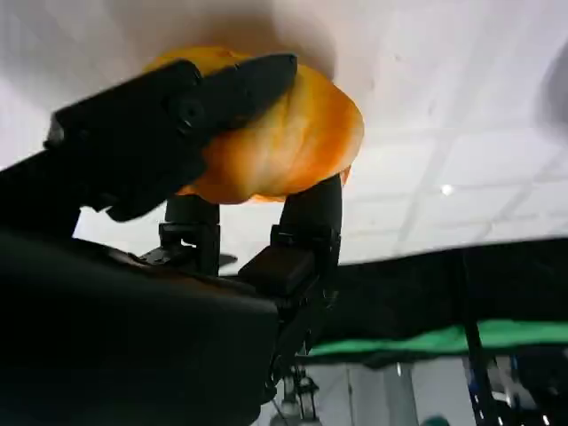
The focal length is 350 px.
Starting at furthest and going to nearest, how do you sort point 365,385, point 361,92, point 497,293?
1. point 365,385
2. point 497,293
3. point 361,92

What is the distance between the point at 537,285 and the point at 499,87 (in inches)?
25.64

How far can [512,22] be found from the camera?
14.1 centimetres

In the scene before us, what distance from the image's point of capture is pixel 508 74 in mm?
168

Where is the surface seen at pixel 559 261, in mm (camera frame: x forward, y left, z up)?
(674, -539, -89)

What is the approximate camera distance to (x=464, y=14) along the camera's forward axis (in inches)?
5.42

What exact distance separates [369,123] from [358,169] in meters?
0.051

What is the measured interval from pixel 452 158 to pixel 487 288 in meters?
0.548

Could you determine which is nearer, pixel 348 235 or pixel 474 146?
pixel 474 146

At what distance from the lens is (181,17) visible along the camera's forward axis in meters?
0.135

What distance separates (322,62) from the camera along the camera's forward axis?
16.0 centimetres

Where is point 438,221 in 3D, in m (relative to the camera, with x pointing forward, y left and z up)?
(0.354, -0.158, -0.005)

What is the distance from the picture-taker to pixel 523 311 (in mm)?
657

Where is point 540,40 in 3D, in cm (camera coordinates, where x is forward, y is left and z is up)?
(14.9, -11.1, 7.6)

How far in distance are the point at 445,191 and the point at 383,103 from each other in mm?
135

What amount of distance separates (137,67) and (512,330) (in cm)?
76.9

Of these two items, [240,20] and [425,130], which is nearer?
[240,20]

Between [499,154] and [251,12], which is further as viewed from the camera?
[499,154]

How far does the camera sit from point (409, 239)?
1.320 ft

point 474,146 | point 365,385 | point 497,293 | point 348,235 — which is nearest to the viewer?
point 474,146

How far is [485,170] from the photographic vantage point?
257mm

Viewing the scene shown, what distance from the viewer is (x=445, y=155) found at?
0.776 feet

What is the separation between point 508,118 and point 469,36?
7.5 centimetres
